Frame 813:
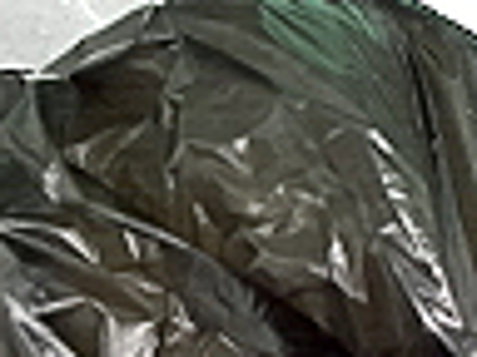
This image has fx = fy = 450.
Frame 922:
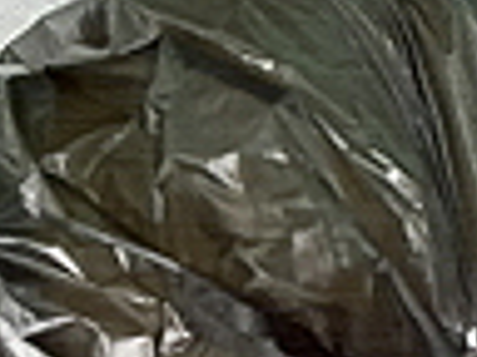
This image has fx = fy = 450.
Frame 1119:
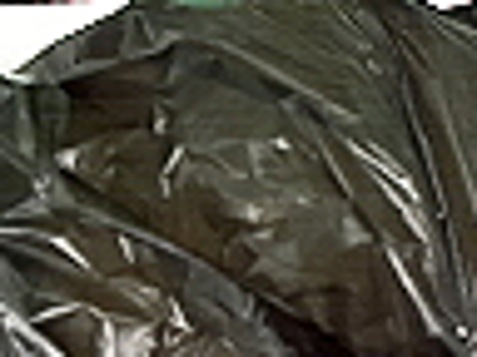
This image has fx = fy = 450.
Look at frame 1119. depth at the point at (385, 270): 0.133 m.
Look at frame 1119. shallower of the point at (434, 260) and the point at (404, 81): The point at (434, 260).
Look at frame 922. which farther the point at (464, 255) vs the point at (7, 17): The point at (7, 17).
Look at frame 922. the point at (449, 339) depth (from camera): 0.116 m.
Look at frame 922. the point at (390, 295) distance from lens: 0.118 m.
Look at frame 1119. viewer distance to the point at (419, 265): 0.120 m.
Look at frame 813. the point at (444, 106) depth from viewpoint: 0.144 m.
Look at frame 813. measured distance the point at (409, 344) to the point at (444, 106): 0.079 m.
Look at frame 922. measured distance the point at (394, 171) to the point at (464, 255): 0.032 m.
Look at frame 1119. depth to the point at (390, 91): 0.136 m.
